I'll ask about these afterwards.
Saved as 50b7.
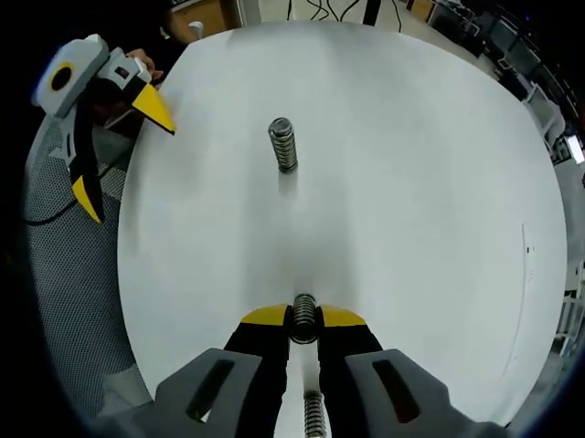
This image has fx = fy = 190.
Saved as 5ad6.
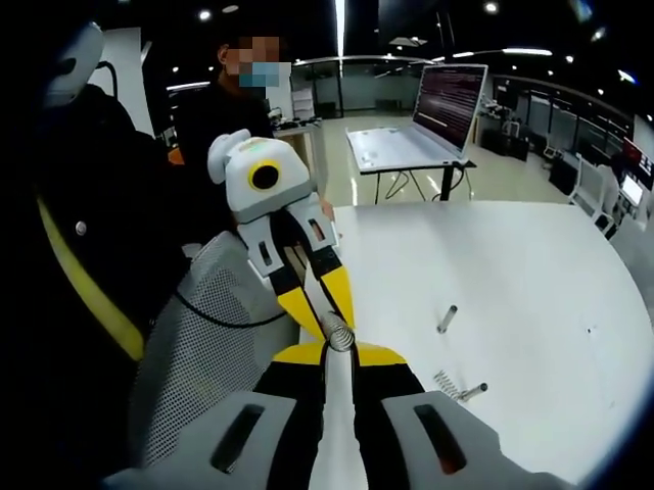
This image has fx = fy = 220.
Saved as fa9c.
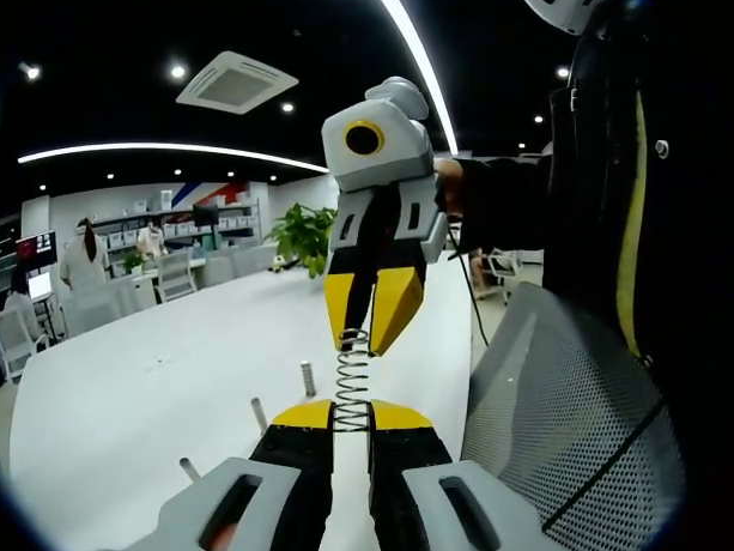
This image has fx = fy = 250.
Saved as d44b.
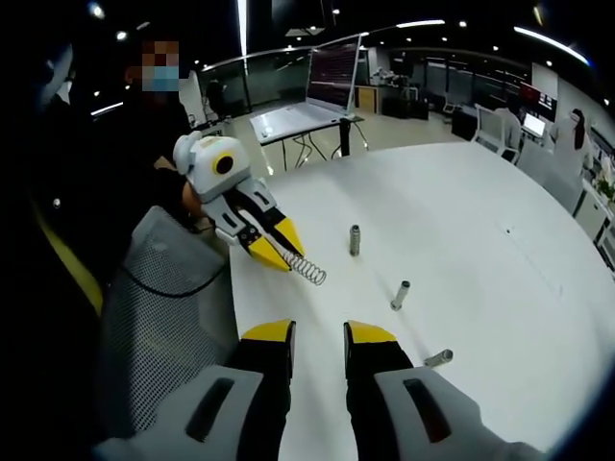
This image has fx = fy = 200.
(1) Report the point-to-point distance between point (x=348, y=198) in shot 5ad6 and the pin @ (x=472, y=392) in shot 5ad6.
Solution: 2.20 meters
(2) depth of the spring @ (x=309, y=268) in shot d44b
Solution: 0.21 meters
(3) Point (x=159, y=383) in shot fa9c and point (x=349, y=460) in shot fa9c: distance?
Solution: 0.38 meters
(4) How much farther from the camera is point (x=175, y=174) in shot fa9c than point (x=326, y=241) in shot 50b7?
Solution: 4.17 meters
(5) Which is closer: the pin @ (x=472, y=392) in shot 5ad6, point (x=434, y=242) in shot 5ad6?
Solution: the pin @ (x=472, y=392) in shot 5ad6
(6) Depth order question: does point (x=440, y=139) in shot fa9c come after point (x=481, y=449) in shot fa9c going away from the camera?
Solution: yes
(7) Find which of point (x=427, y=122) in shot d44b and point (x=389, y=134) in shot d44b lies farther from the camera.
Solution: point (x=427, y=122) in shot d44b
